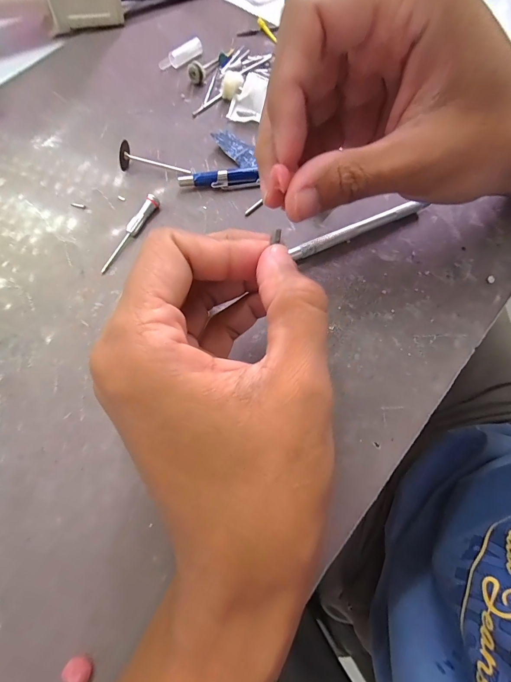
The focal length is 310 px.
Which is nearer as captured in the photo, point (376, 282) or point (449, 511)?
point (376, 282)

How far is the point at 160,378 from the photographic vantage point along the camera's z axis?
83mm

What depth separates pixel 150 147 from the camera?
0.744 feet

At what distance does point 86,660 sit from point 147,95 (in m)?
0.347

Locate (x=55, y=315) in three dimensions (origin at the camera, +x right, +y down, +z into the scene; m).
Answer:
(-0.118, -0.015, 0.181)

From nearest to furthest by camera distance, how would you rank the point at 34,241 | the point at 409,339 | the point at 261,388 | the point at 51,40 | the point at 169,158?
the point at 261,388 < the point at 409,339 < the point at 34,241 < the point at 169,158 < the point at 51,40

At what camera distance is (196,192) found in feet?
0.695

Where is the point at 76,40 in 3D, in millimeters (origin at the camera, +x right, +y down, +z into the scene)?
(-157, -264, 272)

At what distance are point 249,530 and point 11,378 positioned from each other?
0.161 meters

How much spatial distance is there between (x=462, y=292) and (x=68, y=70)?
0.352m

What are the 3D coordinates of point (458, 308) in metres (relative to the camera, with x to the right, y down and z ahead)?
(0.121, -0.019, 0.184)

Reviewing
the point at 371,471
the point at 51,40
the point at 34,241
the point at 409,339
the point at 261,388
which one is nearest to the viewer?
the point at 261,388

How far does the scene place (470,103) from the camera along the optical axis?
112 mm

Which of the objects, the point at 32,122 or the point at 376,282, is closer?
the point at 376,282

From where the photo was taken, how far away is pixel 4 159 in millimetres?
224

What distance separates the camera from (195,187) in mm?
211

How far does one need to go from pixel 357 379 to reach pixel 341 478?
2.02 inches

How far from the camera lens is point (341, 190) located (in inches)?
4.73

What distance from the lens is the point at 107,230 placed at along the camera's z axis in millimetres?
202

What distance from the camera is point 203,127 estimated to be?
0.235 meters

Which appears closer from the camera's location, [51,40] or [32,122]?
[32,122]

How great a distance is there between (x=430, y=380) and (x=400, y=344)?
0.080 ft
